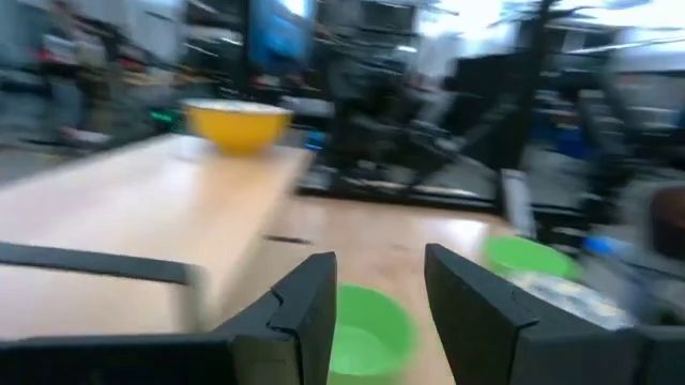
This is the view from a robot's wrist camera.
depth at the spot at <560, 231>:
76.4 centimeters
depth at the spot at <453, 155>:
73.1 centimeters
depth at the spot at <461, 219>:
71.4 centimeters
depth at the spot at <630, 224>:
70.9 centimeters
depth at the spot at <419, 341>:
35.0 centimeters
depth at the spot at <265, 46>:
105.1 centimeters
